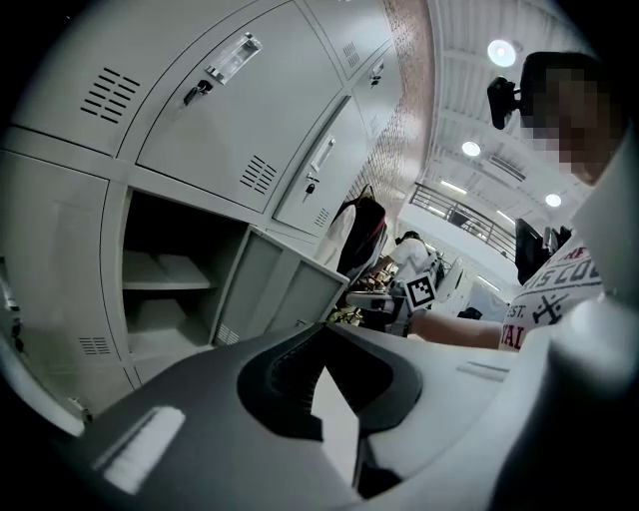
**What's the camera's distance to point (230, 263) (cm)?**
Around 36.8 centimetres.

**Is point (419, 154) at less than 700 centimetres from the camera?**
Yep.

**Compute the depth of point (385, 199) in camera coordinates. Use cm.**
Around 250.2 centimetres.

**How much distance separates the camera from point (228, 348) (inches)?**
Around 2.4 inches.

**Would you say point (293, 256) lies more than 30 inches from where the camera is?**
Nope.

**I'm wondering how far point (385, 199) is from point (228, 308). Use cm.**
Around 281.5 centimetres.

